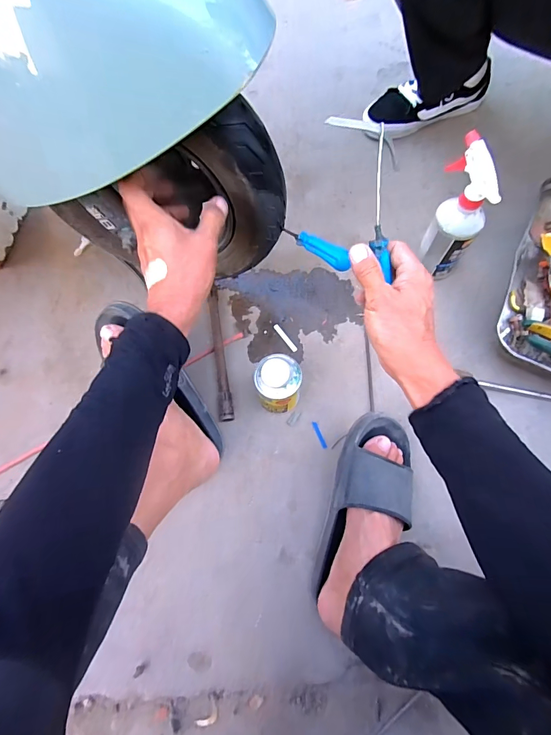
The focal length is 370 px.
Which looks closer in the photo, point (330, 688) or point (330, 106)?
point (330, 688)

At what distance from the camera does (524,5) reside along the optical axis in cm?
50.8

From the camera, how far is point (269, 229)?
46.2 centimetres

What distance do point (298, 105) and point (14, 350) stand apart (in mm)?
731

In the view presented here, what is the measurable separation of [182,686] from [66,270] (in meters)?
0.666

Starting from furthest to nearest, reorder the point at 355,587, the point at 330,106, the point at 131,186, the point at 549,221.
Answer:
1. the point at 330,106
2. the point at 549,221
3. the point at 355,587
4. the point at 131,186

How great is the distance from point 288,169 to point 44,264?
496 millimetres

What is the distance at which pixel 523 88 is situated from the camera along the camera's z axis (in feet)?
2.462

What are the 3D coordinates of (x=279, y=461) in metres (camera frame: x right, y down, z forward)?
(0.005, 0.142, 0.565)

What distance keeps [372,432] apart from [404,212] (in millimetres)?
431

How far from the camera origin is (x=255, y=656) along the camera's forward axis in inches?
19.25

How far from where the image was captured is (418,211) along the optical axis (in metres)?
0.692

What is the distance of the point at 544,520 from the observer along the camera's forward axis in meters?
0.263

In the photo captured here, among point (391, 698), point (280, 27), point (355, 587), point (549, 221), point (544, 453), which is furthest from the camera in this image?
point (280, 27)

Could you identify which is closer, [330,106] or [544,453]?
[544,453]

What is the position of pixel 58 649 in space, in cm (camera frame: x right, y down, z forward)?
(-12.9, 16.8, 22.3)

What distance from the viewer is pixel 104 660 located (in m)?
0.484

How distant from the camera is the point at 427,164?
0.712 meters

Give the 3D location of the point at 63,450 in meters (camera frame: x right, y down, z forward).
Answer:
(-0.156, 0.061, 0.275)

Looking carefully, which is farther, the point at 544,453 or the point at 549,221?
the point at 549,221

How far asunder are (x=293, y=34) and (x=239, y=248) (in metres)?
0.719

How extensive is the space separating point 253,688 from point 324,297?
1.866 feet

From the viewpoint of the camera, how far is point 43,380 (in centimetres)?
61.6
